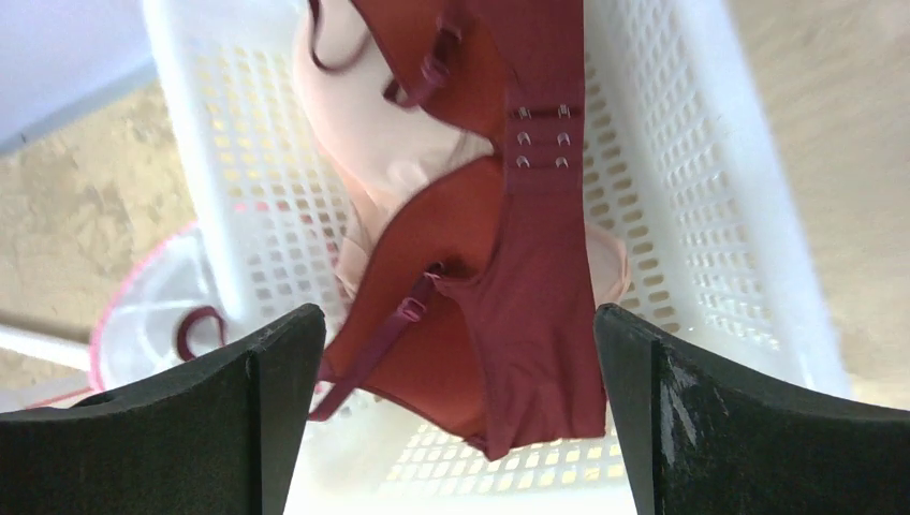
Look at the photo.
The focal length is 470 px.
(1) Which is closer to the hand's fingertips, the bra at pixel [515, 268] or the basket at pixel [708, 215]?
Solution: The bra.
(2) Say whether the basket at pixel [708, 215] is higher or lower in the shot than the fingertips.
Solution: Higher.
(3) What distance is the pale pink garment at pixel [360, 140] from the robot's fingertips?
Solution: 7 inches.
